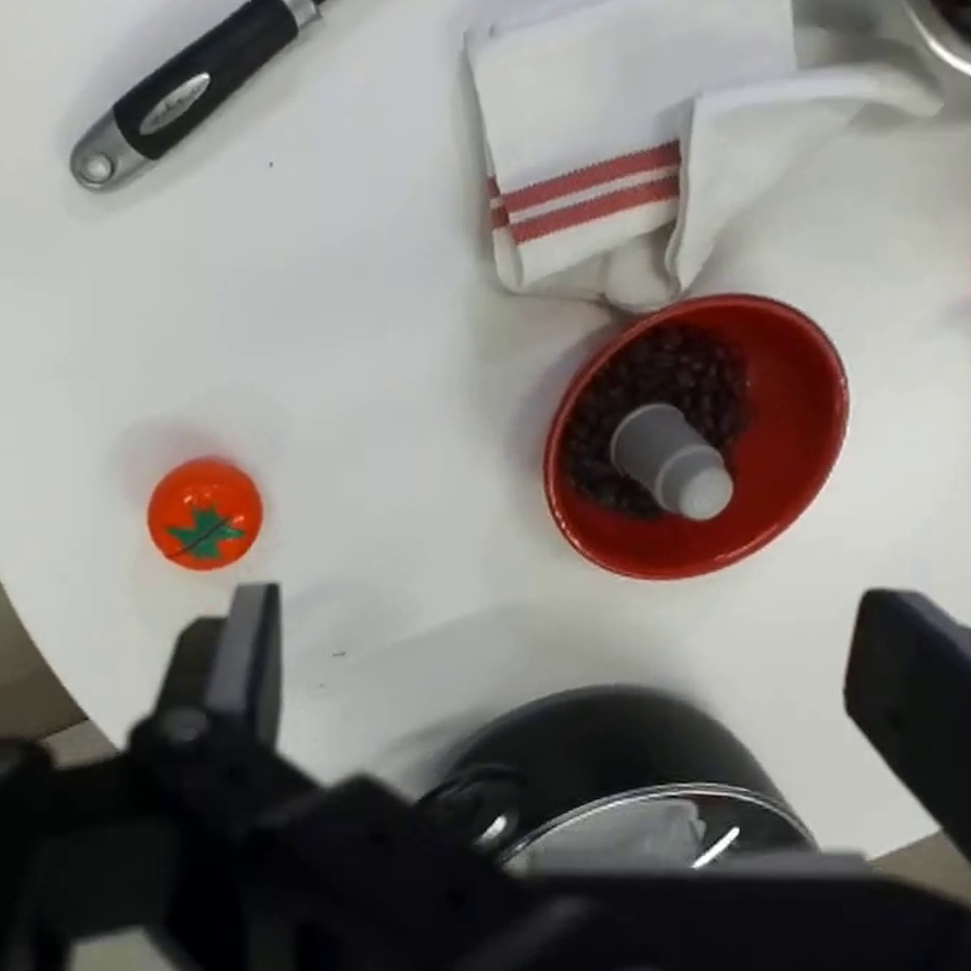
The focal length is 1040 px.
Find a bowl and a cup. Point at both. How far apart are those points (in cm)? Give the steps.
Bowl: at (792, 418), depth ≈ 57.3 cm
Cup: at (666, 459), depth ≈ 53.9 cm
Difference in the image plane ≈ 8.3 cm
Depth difference = 57.3 - 53.9 = 3.4 cm
Distance = √(difference in the image plane² + depth difference²) = √(8.3² + 3.4²) = 9.0 cm
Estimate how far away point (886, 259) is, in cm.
56.7
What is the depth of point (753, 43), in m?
0.49
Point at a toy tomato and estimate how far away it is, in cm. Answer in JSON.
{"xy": [205, 514], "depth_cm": 53.0}
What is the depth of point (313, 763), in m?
0.68
